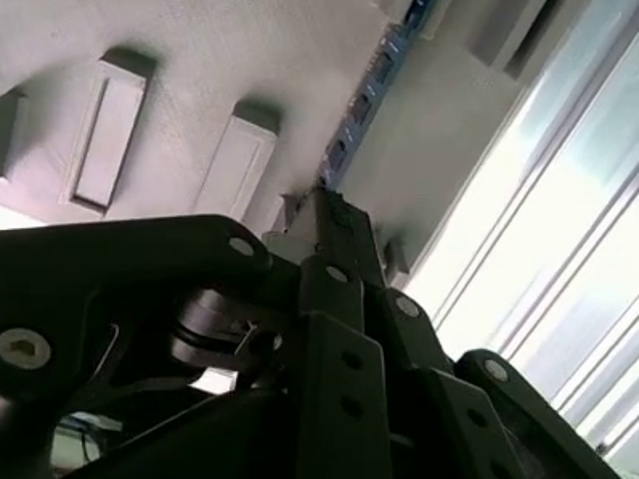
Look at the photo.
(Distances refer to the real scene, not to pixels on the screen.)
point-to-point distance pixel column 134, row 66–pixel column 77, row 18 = 24 mm
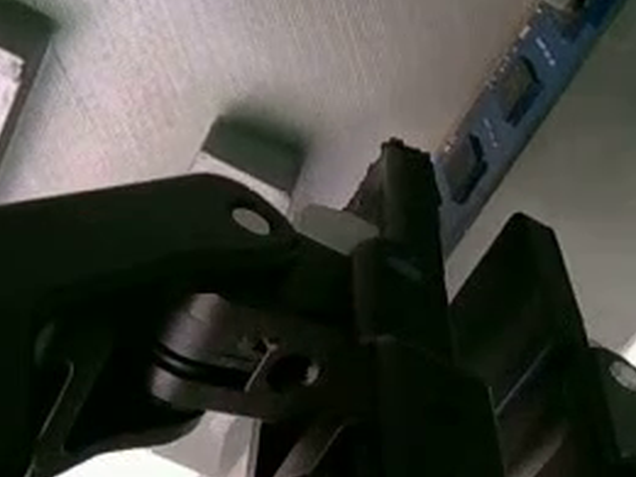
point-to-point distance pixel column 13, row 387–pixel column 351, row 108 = 100 mm
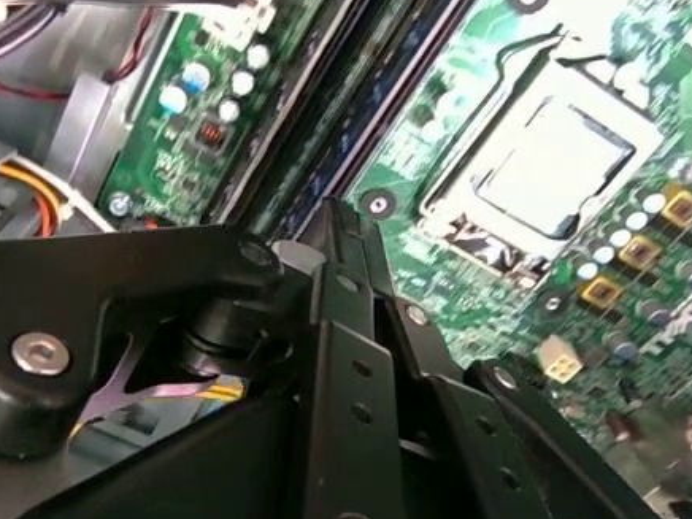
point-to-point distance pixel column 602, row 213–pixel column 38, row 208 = 179 mm
